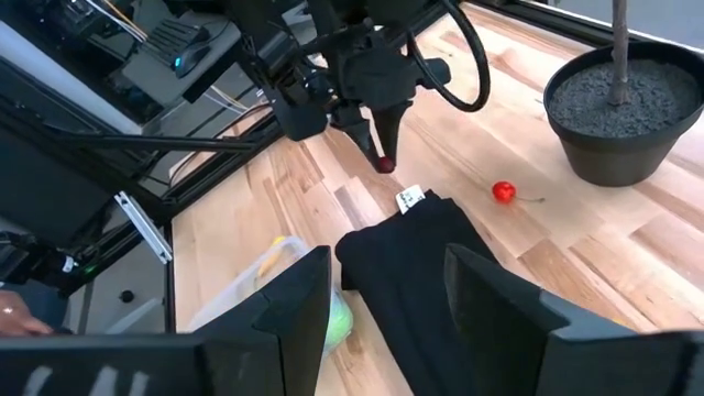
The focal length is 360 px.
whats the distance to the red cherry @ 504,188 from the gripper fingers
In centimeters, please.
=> 33.4 cm
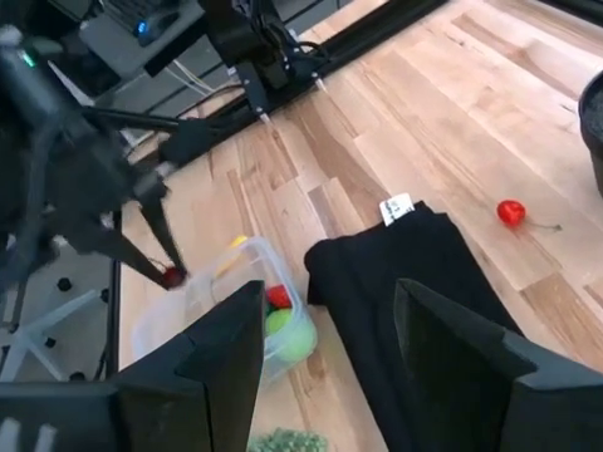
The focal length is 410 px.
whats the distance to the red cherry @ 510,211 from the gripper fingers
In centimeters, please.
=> 34.1 cm
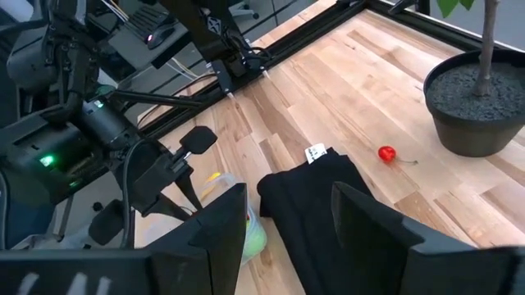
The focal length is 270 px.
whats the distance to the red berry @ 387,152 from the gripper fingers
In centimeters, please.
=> 33.9 cm
